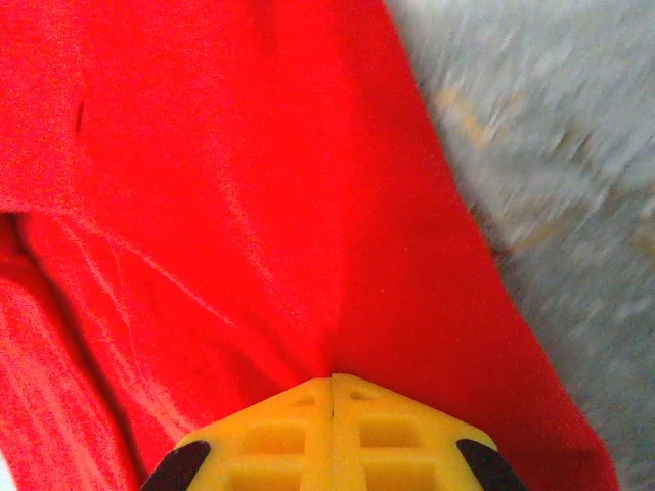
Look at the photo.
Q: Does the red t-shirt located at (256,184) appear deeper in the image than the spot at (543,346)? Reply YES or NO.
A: YES
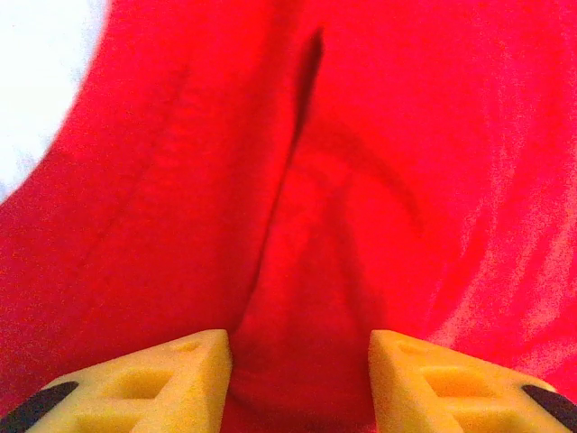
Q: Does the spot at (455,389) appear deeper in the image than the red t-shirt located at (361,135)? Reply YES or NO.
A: NO
